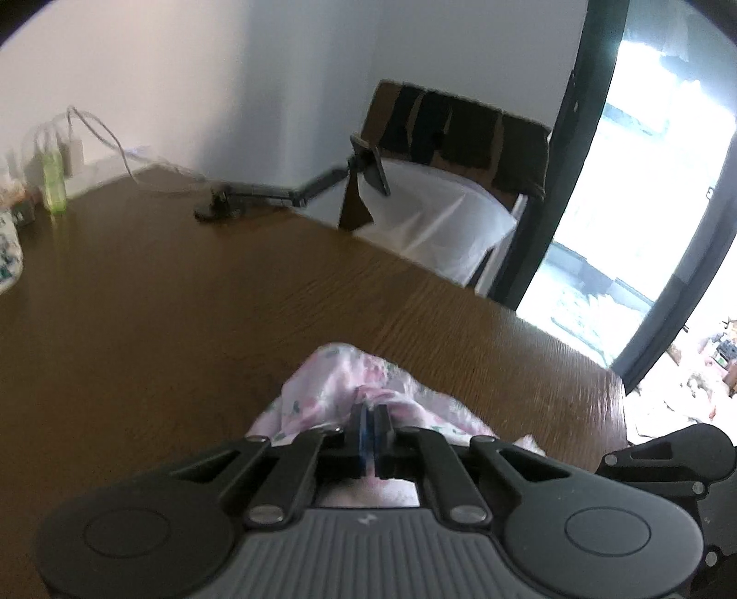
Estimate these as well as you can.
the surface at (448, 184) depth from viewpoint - 0.511 m
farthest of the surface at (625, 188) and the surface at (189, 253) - the surface at (625, 188)
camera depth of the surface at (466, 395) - 0.202 m
